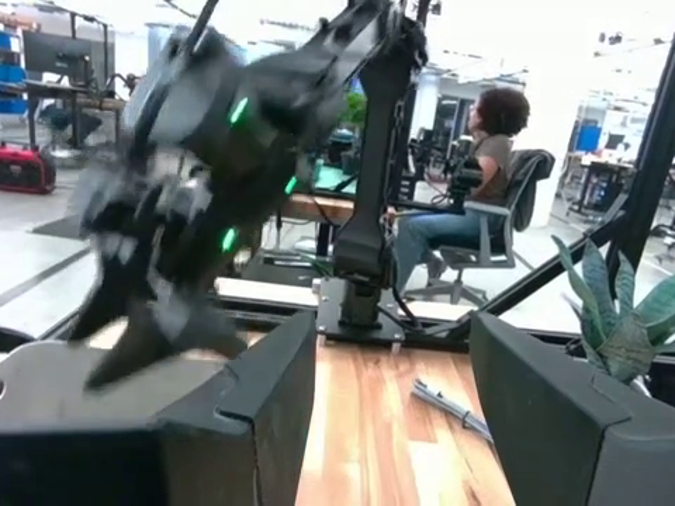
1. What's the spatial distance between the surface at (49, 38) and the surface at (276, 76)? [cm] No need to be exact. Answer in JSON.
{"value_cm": 580}
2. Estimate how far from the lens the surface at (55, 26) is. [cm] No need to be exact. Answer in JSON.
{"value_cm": 482}
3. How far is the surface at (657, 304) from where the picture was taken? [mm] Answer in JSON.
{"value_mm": 461}
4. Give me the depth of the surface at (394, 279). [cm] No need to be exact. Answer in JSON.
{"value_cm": 65}
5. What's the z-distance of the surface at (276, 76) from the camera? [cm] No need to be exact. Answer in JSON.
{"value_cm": 28}
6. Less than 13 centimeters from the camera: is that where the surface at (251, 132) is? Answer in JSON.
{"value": false}
